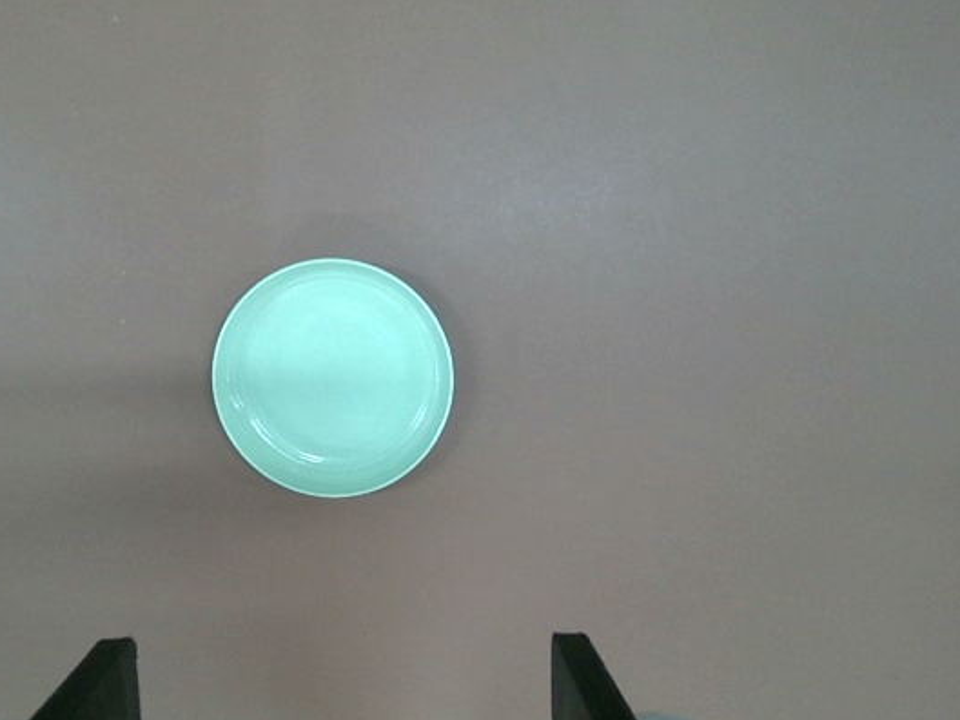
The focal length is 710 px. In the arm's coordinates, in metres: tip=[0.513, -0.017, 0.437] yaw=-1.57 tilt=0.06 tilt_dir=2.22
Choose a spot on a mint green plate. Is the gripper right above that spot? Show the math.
Mint green plate: pixel (333, 358)
Going straight down, the gripper lands at: (398, 384)
Gap right in the image ~ -0.055 m
Gap up in the image ~ 0.023 m
Image right, in the arm's axes = (cos(yaw), sin(yaw)) = (cos(-1.57), sin(-1.57)) = (0.001, -1.000)
Image up, in the arm's axes = (-sin(yaw), cos(yaw)) = (1.000, 0.001)
Move = gap right * image right + gap up * image up = -0.055 * (0.001, -1.000) + 0.023 * (1.000, 0.001) = (0.023, 0.055) m
Target = tip + move = (0.513, -0.017) + (0.023, 0.055) = (0.536, 0.038) m
Distance to move = sqrt(0.023**2 + 0.055**2) = 0.060 m
Lined up (within 0.02 m)? 0.060 >= 0.02, so no
